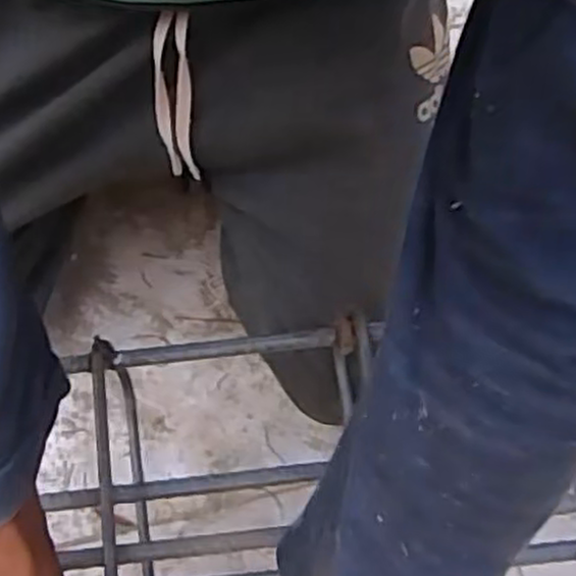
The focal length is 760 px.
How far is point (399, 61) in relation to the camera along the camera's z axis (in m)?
0.470

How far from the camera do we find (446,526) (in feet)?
0.834

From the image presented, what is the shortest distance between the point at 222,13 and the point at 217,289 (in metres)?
0.259

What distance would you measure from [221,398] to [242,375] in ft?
0.083

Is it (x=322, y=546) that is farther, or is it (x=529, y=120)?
(x=322, y=546)

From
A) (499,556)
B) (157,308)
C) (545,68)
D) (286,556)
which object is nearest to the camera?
(545,68)

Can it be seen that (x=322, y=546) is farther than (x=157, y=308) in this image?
No

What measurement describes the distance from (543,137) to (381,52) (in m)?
0.284

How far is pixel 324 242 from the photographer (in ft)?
1.636

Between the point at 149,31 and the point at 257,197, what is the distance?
121mm

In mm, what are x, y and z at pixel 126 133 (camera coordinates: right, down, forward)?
(-100, -95, 476)

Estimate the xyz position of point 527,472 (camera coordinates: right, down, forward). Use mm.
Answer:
(76, 59, 242)

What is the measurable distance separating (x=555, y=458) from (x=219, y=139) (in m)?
0.309

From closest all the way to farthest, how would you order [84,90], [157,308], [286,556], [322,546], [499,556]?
[499,556] < [322,546] < [286,556] < [84,90] < [157,308]

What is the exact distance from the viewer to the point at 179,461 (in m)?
0.603

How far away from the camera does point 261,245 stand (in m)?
0.512

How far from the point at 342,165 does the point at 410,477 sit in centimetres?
26.9

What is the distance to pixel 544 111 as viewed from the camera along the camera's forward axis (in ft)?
0.655

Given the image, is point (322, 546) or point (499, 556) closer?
point (499, 556)

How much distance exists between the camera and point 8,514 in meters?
0.284

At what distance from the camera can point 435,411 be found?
0.257 meters

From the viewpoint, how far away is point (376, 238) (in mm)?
493

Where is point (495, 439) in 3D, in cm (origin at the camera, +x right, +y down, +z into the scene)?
(6.6, 4.9, 24.2)
